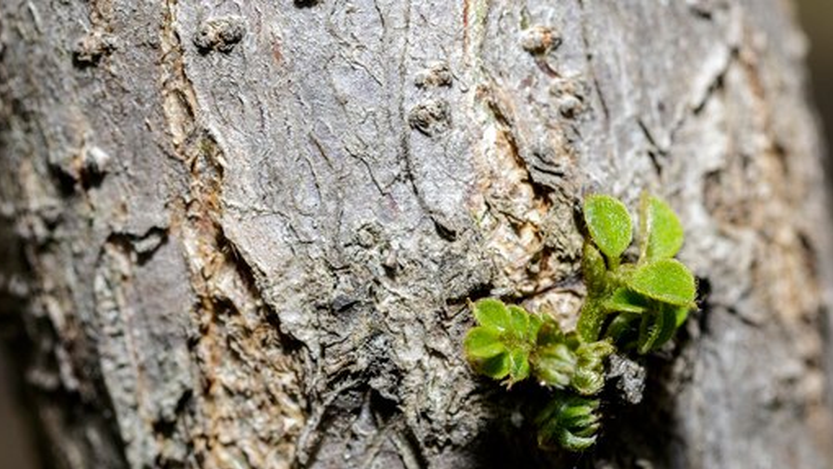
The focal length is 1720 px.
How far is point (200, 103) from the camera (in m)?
0.15
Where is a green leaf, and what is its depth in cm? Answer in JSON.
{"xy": [663, 283], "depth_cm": 15.0}
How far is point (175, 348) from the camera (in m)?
0.16
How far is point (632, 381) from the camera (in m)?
0.15
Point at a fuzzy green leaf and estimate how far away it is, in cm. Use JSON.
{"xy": [659, 229], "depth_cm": 15.7}
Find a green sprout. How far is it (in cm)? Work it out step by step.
Location: (601, 319)
Endpoints: (536, 424), (677, 218)
Apparent size = √((677 − 536)² + (424 − 218)²) = 250 px
Physical size ≈ 2.2 cm
Depth = focal length × physical size / apparent size = 1720 × 2.2 / 250 = 15.1 cm
